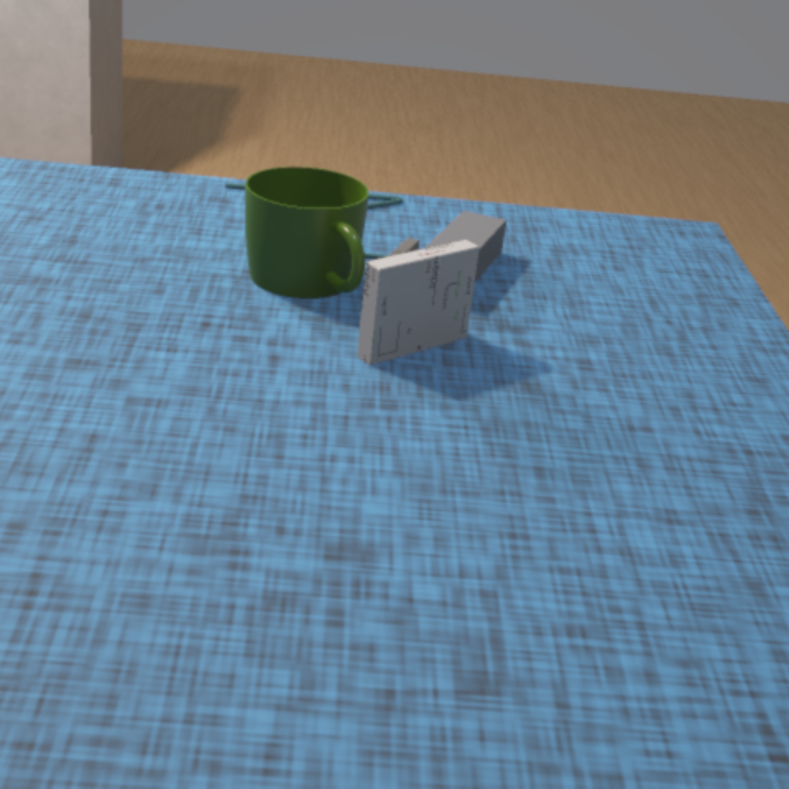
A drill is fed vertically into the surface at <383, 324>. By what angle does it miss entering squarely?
~90 deg
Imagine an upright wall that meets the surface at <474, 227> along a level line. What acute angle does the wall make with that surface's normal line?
~0 deg
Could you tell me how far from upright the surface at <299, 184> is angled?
~1 deg
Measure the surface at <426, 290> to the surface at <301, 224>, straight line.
~0.12 m
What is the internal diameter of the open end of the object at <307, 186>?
~0.09 m
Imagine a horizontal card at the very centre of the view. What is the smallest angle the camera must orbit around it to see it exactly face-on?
~62 deg
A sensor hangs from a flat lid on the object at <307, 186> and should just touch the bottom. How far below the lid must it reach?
~0.07 m
